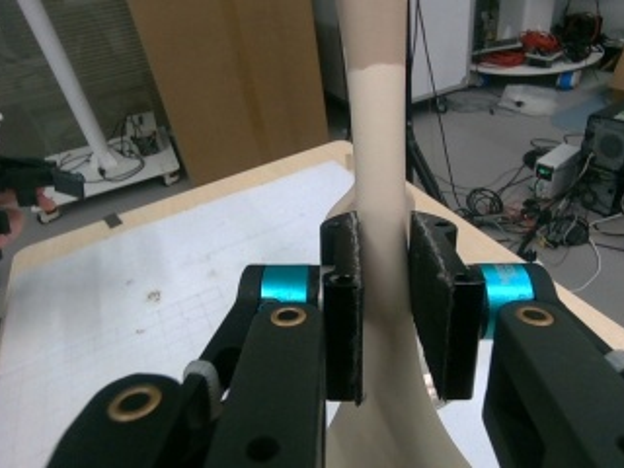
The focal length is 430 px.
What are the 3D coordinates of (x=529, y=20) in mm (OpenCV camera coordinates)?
(1332, -1309, 2487)

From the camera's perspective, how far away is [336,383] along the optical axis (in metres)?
0.078

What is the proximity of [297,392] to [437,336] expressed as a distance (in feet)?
0.123

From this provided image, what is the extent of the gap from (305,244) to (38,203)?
1.018 ft

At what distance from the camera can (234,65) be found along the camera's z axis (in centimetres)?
184.4

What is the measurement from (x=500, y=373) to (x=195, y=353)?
417 mm

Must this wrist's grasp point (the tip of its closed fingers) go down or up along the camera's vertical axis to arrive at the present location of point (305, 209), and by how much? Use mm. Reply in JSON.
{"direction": "up", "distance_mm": 42}

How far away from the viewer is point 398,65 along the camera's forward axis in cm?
9.2

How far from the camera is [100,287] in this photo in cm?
55.8

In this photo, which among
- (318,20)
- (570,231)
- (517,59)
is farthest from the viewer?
(517,59)

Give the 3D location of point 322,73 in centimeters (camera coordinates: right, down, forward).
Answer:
(6.6, -92.9, 244.3)

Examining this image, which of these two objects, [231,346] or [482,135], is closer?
[231,346]

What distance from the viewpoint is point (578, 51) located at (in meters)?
2.459

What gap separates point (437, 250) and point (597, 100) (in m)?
2.773

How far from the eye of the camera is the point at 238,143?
79.92 inches

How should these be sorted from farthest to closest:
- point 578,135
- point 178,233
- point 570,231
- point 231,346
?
point 578,135
point 570,231
point 178,233
point 231,346

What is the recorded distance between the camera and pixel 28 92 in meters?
2.306

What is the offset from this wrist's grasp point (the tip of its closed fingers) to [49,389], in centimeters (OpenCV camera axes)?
(-27.7, 14.8, 32.7)

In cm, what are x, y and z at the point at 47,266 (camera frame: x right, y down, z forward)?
(-36.9, 4.5, 61.9)

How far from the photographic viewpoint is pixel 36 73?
2278mm

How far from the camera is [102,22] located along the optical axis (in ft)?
7.265

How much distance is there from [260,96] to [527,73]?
5.090 feet

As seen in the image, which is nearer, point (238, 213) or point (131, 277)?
point (131, 277)

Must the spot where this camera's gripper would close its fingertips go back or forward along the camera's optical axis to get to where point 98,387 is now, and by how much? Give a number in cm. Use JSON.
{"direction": "forward", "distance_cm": 32.0}

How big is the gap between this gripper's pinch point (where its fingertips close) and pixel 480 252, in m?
0.439

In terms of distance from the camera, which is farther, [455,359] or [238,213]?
[238,213]

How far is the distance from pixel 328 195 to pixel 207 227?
18.5cm
